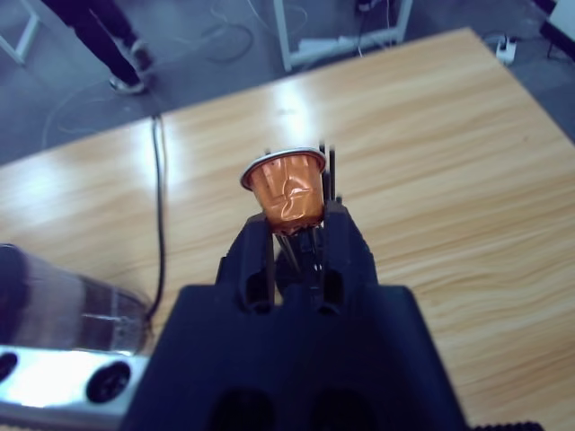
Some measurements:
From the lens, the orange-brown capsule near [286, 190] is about 11.2 cm away.
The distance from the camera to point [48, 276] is 21.0 cm.
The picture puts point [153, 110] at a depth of 163.5 cm.
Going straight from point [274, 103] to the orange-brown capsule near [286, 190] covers 40.8 cm.
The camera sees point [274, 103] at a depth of 46.6 cm.
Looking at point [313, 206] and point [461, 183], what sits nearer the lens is point [313, 206].
